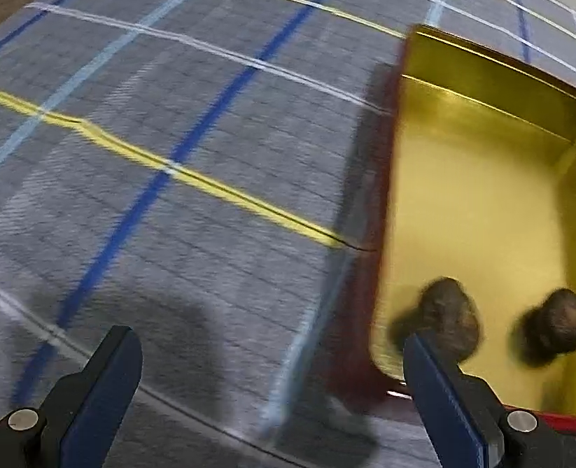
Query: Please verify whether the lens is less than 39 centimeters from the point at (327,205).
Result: Yes
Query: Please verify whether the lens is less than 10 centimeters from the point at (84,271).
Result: No
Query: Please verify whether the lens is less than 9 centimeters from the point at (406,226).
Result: No
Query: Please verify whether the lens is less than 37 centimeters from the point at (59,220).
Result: Yes
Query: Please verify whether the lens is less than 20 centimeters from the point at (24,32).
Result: No
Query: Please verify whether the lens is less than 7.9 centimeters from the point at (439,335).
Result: No
